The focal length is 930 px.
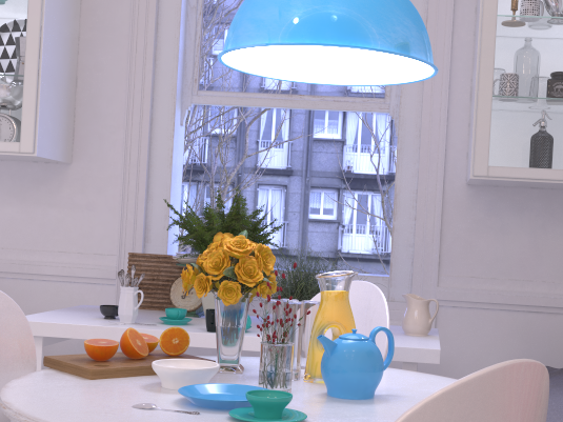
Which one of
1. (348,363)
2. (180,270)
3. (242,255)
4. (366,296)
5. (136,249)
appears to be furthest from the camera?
(136,249)

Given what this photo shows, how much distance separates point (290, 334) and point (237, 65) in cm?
78

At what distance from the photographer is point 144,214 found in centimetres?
431

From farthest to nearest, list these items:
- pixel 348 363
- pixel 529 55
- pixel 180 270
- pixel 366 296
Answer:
pixel 180 270, pixel 529 55, pixel 366 296, pixel 348 363

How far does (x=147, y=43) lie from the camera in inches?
170

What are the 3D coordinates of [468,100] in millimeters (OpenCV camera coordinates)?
(825, -486, 4080)

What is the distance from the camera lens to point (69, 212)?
171 inches

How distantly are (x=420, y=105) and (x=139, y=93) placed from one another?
1.28 metres

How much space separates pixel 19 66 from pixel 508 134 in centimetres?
204

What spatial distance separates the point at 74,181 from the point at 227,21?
1.03 m

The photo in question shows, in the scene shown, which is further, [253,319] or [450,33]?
[450,33]

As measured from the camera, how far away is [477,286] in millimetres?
4042

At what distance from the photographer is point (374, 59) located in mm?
2639

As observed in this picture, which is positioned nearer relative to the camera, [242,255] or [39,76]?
[242,255]

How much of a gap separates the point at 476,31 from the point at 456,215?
0.80m

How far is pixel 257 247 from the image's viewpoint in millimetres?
2234

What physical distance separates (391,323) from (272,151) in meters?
3.69

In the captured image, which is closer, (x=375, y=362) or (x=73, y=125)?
(x=375, y=362)

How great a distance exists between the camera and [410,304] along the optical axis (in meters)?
3.48

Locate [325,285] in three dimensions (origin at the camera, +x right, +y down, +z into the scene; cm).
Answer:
(10, 18, 220)

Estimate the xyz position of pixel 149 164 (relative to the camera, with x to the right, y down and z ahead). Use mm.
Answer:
(-601, -211, 4336)

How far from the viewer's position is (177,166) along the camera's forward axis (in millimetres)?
4403

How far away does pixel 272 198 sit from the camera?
7597mm
